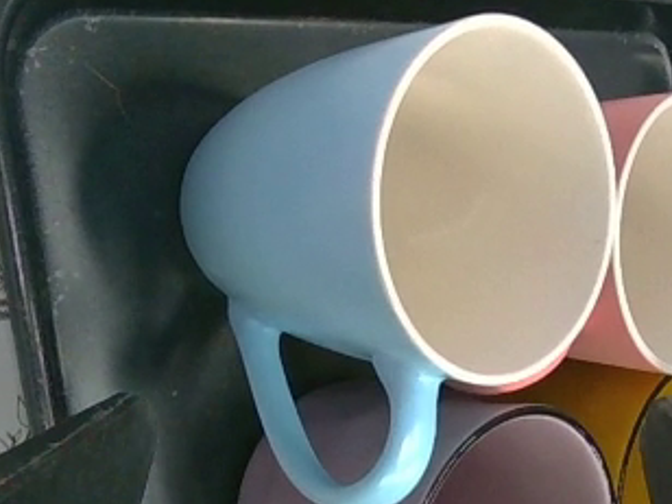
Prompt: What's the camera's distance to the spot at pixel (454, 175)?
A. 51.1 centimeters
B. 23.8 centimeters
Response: B.

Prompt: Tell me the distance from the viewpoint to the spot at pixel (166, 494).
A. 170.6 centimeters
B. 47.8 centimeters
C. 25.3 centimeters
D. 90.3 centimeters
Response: C.

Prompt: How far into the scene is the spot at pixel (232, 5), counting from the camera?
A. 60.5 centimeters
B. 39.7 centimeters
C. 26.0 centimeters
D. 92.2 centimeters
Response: C.

